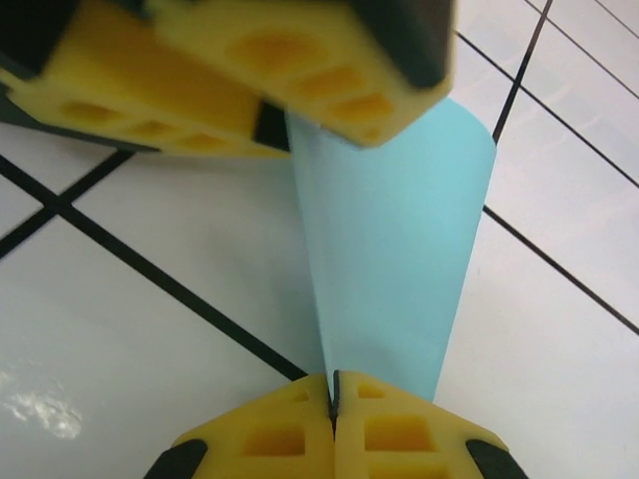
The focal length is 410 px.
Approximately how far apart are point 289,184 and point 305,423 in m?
0.08

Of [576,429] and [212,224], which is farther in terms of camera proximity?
[576,429]

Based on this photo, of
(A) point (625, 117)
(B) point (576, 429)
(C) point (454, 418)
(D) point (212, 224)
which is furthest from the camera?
(A) point (625, 117)

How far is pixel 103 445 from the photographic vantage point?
0.08 meters

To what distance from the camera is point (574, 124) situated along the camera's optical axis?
230mm

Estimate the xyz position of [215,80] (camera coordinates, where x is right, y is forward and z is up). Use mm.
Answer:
(-19, 77, 30)

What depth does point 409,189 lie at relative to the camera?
0.15 meters

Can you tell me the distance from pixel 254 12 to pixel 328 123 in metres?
0.04

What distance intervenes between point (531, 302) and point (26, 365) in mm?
157

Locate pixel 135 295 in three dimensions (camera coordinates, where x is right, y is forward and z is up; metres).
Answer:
(-0.044, 0.099, -0.014)

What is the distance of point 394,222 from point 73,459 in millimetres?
106

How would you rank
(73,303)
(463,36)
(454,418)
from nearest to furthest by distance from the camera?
1. (454,418)
2. (73,303)
3. (463,36)

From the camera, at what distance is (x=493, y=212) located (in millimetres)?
167

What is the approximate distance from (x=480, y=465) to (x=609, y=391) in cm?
13.1

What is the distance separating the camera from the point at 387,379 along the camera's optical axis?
0.377 ft

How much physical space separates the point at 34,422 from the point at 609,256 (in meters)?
0.22

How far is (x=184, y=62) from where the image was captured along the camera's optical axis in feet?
0.23

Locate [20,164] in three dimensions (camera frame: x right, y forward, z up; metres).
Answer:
(-0.074, 0.102, 0.019)

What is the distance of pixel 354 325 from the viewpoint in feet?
0.39

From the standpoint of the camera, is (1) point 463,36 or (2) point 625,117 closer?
(1) point 463,36

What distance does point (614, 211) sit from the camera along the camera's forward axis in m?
0.21

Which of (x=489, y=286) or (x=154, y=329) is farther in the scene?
(x=489, y=286)

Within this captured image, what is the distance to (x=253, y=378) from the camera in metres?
0.10
